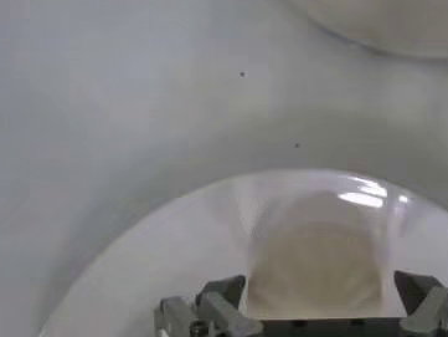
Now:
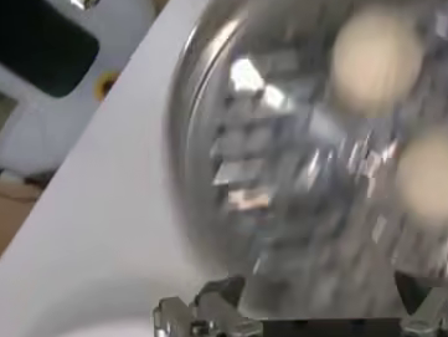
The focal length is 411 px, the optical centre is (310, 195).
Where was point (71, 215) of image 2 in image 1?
[45, 75]
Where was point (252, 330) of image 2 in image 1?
on the gripper
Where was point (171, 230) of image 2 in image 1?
[213, 41]
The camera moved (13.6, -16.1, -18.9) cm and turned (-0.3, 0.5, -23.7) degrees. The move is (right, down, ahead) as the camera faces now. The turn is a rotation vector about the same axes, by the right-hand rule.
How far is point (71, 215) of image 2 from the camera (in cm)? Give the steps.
Match in image 1: (45, 75)
Lens distortion: small
With the camera's turn undone = (45, 75) rotated by (0.3, -0.5, 23.7) degrees = (111, -26)
Disparity in y = -26 - 215 = -241 px
Pixels from centre = -26 - 195 = -221 px
Depth = (focal length × move down - pixels from centre × move ahead) / disparity = (411 × (-16.1) - (-221) × (-18.9)) / (-241) = (-6617.1 - 4176.9) / (-241) = -10794 / (-241) = 44.8 cm
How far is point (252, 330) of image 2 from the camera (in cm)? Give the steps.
Match in image 1: it moves with the camera, so can't triangulate
Estimated depth ≈ 15.0 cm
